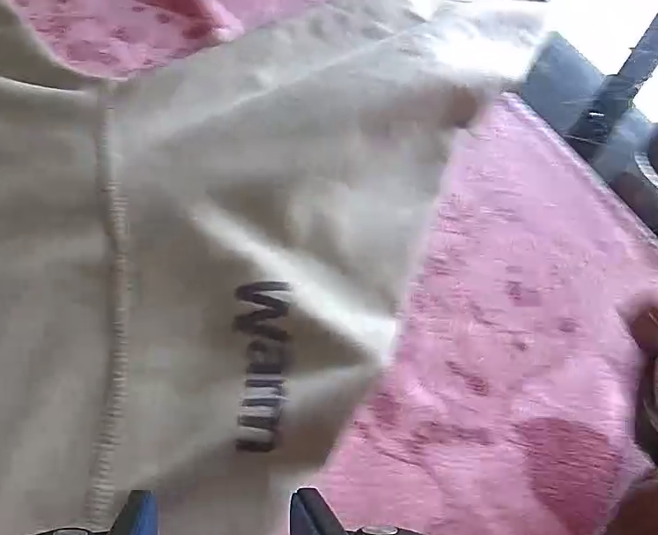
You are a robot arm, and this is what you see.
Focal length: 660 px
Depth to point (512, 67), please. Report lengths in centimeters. about 38.6 centimeters
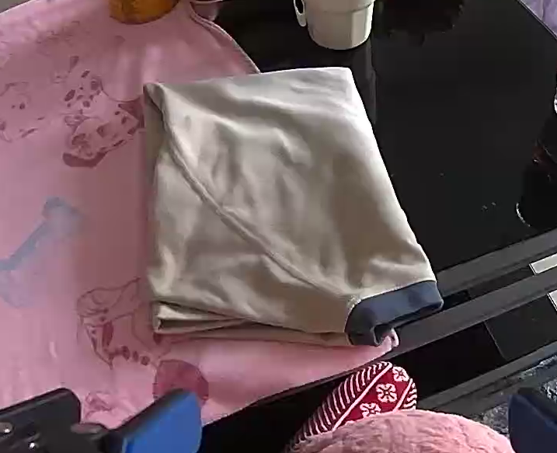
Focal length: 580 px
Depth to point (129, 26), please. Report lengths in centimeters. about 64.5 centimeters
